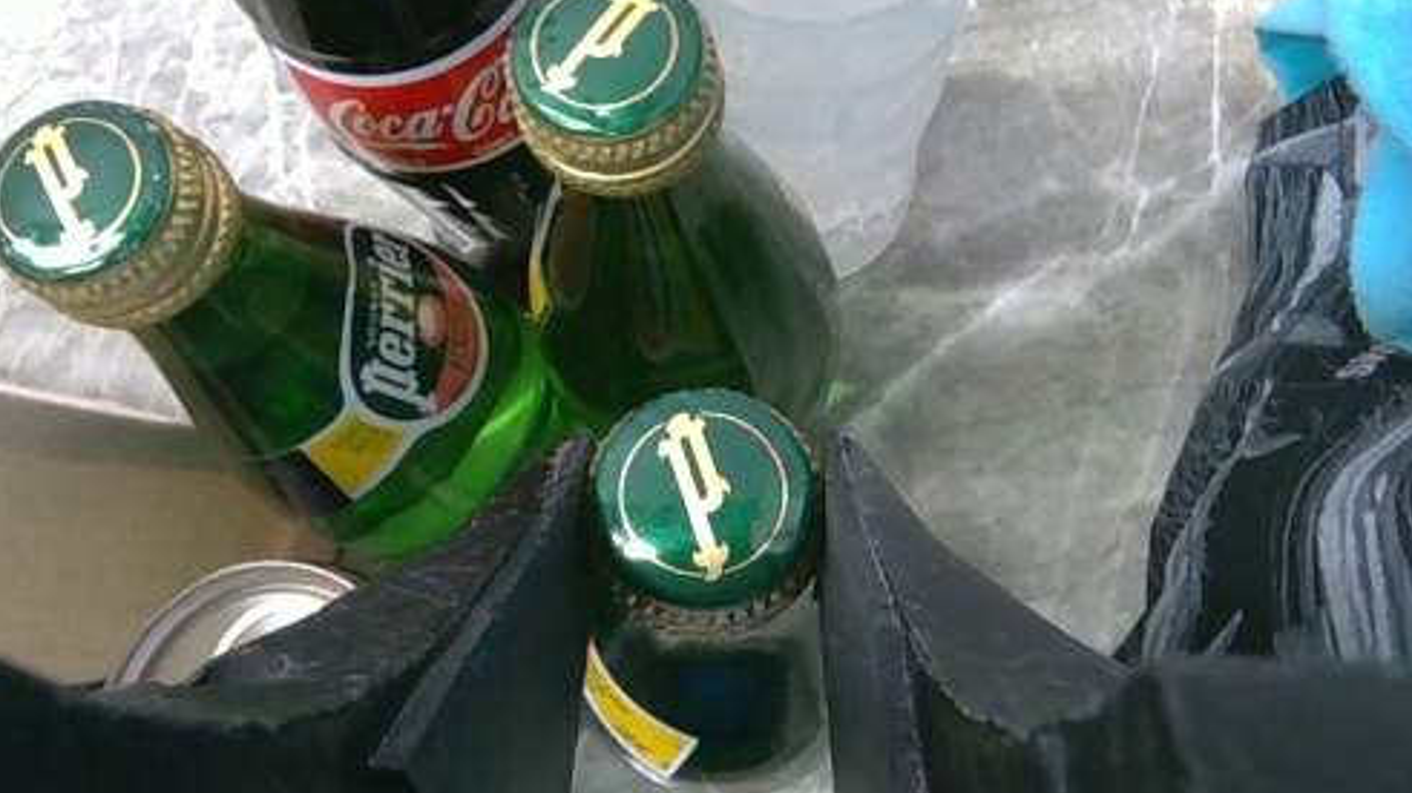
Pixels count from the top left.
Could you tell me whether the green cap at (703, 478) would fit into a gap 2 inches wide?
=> Yes
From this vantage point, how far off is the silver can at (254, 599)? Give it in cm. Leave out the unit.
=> 18.1
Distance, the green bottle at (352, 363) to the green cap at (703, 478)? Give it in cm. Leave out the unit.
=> 9.0
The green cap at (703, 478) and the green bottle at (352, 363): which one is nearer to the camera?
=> green cap
